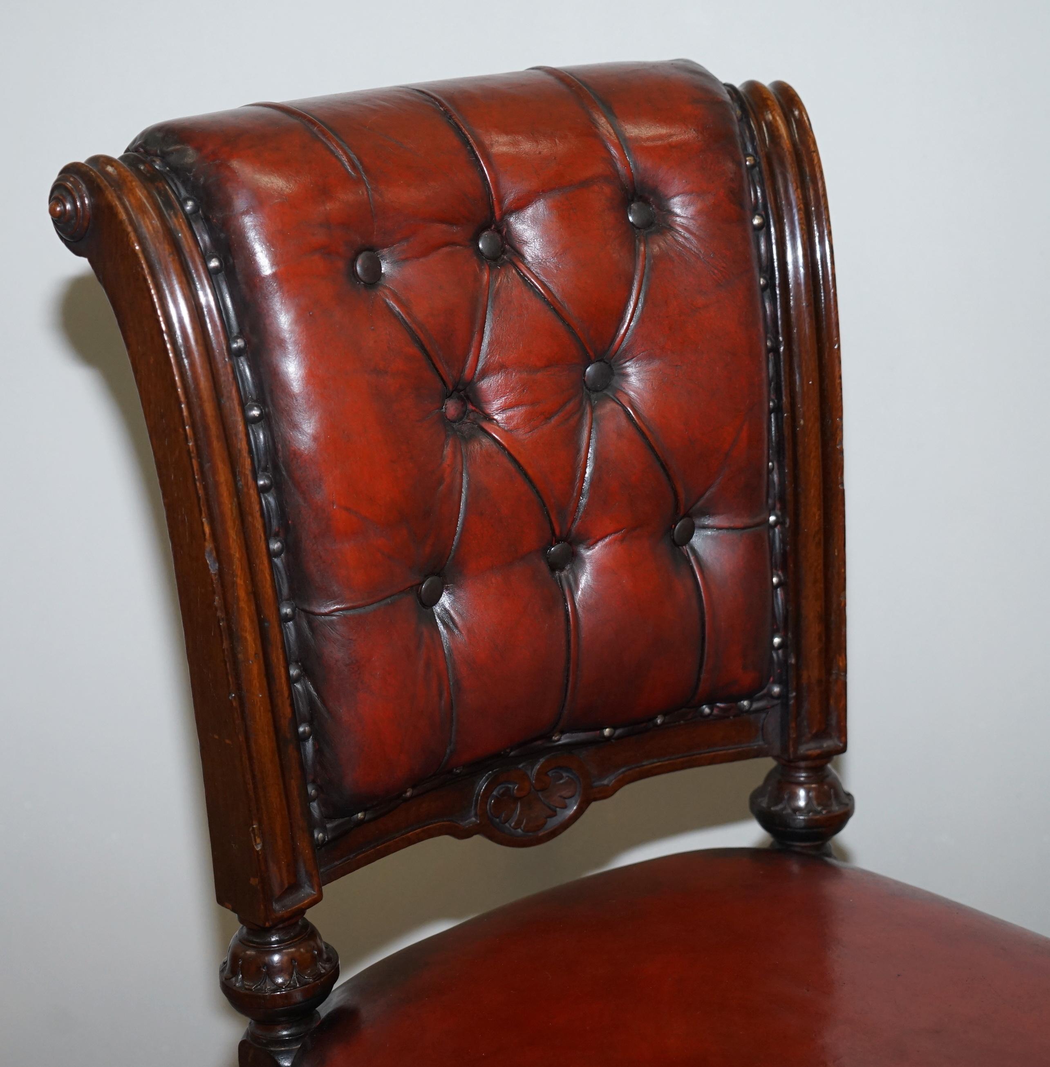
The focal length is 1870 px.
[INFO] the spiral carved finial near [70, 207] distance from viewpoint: 1.1 metres.
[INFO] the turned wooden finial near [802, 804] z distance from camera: 1.3 metres.
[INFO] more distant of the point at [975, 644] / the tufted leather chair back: The point at [975, 644].
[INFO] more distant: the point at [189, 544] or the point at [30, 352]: The point at [30, 352].
